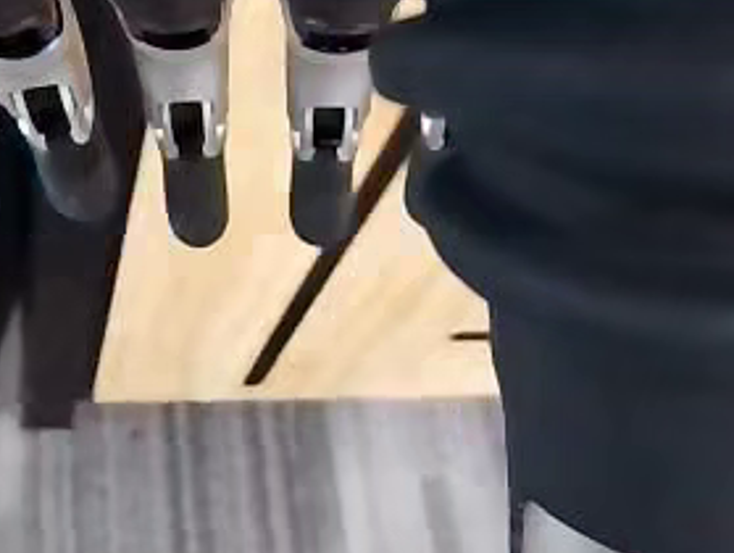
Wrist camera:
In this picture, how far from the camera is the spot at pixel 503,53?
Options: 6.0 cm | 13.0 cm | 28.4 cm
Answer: 6.0 cm
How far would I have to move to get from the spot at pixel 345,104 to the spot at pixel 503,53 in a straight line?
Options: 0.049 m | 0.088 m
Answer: 0.088 m
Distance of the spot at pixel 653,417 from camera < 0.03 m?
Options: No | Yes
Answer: No
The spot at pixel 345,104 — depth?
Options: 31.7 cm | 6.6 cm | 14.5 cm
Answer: 14.5 cm
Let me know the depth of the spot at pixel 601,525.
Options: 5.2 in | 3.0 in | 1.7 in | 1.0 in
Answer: 3.0 in
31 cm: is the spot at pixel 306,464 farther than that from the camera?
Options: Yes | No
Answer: Yes
